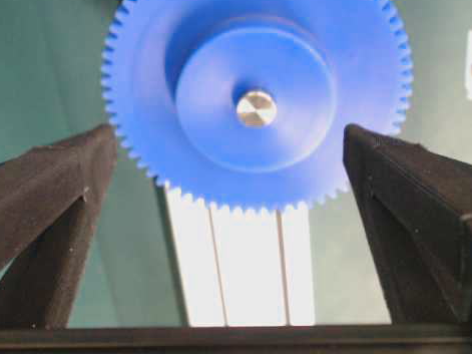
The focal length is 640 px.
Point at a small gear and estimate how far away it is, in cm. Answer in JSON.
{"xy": [256, 42], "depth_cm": 19.6}
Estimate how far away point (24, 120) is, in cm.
29.8
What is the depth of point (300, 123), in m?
0.21
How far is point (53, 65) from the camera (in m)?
0.28
